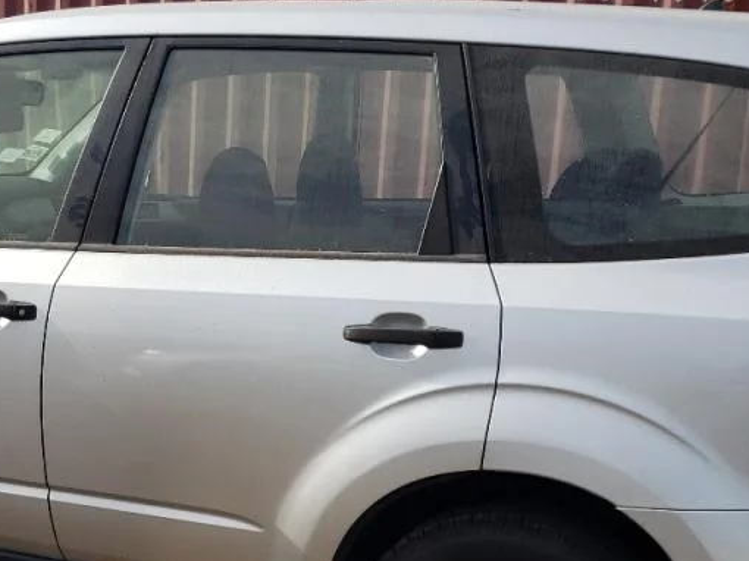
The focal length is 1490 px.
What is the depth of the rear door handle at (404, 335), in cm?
313.9
